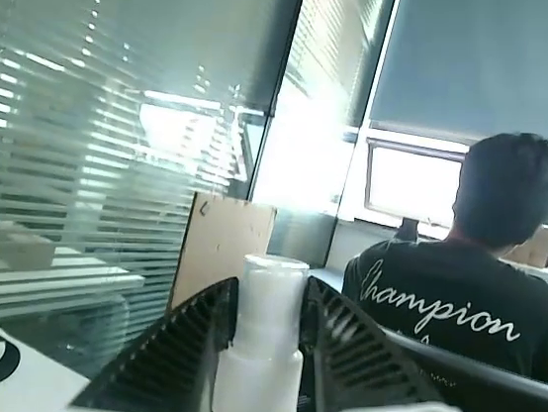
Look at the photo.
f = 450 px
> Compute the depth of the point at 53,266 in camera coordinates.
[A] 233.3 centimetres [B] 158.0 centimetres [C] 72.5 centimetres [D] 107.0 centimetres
D
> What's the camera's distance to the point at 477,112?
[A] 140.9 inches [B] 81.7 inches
B
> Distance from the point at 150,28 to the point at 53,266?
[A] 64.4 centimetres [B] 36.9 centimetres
A
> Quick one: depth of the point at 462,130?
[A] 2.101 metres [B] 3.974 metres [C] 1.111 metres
A
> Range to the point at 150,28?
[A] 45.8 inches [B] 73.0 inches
A
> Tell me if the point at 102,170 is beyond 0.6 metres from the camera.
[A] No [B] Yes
B
